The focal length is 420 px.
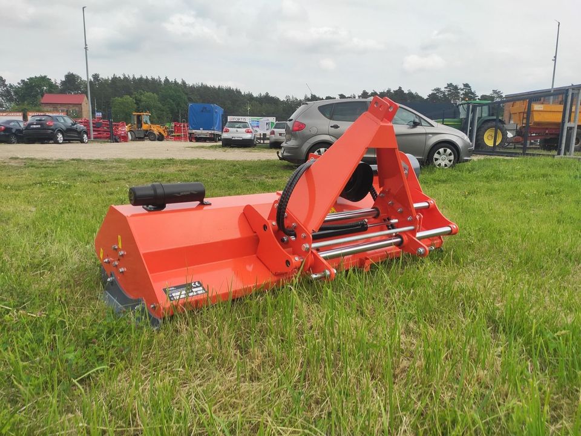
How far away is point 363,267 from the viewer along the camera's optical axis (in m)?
2.63

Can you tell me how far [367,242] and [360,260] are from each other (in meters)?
0.22

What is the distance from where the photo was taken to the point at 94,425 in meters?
1.35

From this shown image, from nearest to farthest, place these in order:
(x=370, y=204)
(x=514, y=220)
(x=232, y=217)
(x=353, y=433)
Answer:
(x=353, y=433) < (x=232, y=217) < (x=370, y=204) < (x=514, y=220)

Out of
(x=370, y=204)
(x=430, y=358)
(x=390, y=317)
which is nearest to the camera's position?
(x=430, y=358)

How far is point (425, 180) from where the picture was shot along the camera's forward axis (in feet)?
25.4

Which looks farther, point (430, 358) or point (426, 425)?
point (430, 358)

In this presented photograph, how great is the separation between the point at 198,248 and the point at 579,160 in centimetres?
1181

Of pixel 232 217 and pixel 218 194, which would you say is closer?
pixel 232 217

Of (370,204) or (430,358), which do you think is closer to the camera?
(430,358)

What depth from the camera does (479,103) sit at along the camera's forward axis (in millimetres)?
18328

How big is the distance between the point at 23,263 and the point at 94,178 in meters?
5.24

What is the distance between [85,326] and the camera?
6.69 ft

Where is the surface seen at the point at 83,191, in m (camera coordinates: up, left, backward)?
(0.38, 3.01, -6.11)

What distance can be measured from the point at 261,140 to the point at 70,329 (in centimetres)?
3338

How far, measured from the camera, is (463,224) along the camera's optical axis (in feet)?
13.9

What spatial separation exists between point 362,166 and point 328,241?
0.72m

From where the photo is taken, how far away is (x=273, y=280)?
2.30 meters

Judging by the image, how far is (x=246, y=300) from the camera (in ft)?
7.21

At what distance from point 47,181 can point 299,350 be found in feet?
22.5

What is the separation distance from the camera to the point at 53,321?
202 cm

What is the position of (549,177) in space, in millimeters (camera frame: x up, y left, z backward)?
(737, -4746, -7699)

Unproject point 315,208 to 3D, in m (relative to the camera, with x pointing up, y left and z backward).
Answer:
(0.06, -0.14, -2.33)
